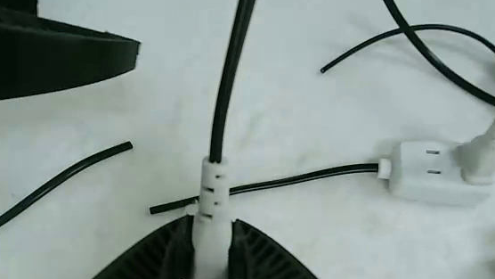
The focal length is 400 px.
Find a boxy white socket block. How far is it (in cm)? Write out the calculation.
Position in the image: (426, 168)
Edges: (439, 203), (443, 143)
Apparent size = sqrt((443 - 439)^2 + (203 - 143)^2) = 60 px
Real size: about 3.6 cm
Depth = focal length * real size / apparent size = 400 * 3.6 / 60 = 24.0 cm
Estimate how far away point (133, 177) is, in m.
0.248
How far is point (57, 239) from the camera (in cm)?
23.0
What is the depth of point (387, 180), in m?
0.238
